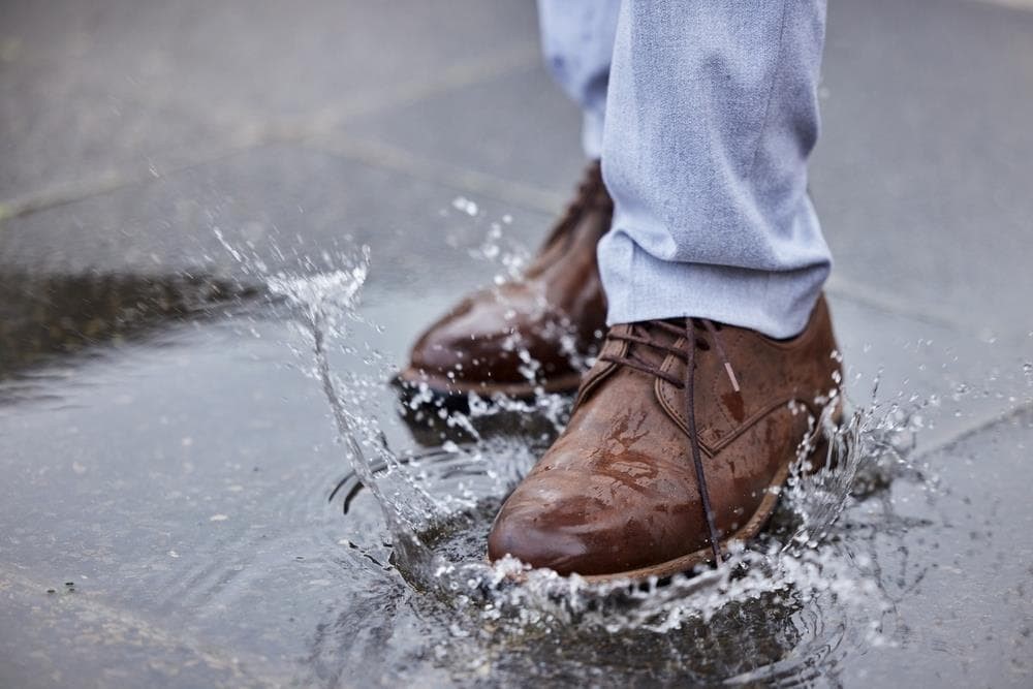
Input: How far away from the viewer does the surface at <103, 435> sit? (Unit: m) Format: JSON
Output: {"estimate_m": 1.252}
Input: How far does the brown leather shoe at <670, 449> lie from the point of view of this shot? (Unit: m) Format: JSON
Output: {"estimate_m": 1.112}
Input: What's the z-distance of the surface at <540, 574> from the camera? (Unit: m) Format: JSON
Output: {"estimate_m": 1.054}
Input: Guess how far the shoe sole at <724, 544> is from the lens. (Unit: m) Format: JSON
Output: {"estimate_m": 1.108}
Input: How far from the camera would you say the surface at <801, 473> is? (Unit: m) Format: JSON
Output: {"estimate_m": 1.182}
Input: At what distance from the camera does the dangling shoelace at <686, 386> appear? (Unit: m) Format: JSON
Output: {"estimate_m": 1.120}
Input: Is the surface at <750, 228> less than 0.6 m out from the lens? Format: JSON
Output: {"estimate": false}
